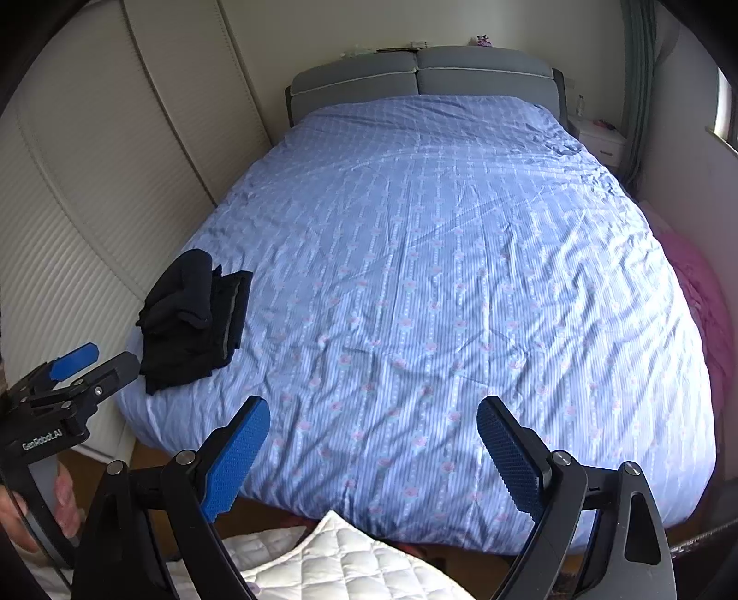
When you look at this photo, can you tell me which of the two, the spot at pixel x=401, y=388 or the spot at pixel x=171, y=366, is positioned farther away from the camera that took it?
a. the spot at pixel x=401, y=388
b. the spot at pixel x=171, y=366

b

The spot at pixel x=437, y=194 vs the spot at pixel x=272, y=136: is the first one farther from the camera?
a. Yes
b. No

b

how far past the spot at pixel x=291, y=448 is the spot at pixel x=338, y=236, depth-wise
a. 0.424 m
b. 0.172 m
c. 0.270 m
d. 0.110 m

c

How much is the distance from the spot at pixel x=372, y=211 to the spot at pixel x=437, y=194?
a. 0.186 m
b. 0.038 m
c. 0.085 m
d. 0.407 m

a

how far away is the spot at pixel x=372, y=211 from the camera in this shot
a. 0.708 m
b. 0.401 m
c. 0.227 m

a

